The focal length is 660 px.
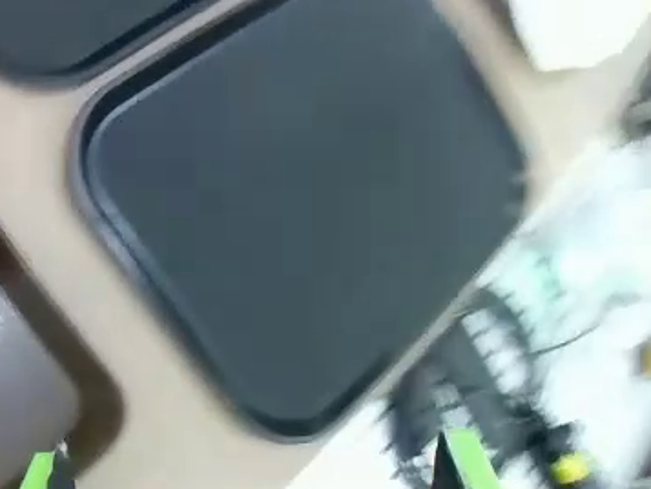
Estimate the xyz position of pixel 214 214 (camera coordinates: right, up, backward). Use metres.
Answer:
(-0.070, 0.019, -0.414)

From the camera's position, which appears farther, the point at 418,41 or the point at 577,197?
the point at 577,197

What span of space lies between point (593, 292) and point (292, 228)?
60.1cm

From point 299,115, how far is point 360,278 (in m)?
0.123

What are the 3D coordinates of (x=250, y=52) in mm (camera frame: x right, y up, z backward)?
(-50, 134, -443)

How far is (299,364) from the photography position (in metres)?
0.436

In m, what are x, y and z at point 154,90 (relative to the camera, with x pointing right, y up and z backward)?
(-0.107, 0.099, -0.401)

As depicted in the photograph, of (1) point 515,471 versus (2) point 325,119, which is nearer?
(2) point 325,119

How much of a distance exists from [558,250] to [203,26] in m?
0.600

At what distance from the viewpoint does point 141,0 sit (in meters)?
0.403

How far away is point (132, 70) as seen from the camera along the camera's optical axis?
1.294 feet

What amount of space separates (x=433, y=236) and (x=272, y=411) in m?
0.192

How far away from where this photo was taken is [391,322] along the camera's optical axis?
48.4 centimetres

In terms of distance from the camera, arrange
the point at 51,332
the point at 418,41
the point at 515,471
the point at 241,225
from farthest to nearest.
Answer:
the point at 515,471
the point at 418,41
the point at 241,225
the point at 51,332

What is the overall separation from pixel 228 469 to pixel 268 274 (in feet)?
0.427

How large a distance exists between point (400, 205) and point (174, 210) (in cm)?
18.1

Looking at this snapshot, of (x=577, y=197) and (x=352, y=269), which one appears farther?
(x=577, y=197)

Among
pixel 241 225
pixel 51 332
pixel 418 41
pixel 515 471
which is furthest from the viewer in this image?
pixel 515 471

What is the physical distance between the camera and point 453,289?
521mm

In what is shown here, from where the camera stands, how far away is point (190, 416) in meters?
0.389

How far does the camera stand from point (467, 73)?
561mm

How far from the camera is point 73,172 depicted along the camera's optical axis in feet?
1.203

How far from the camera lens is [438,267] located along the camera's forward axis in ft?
1.693
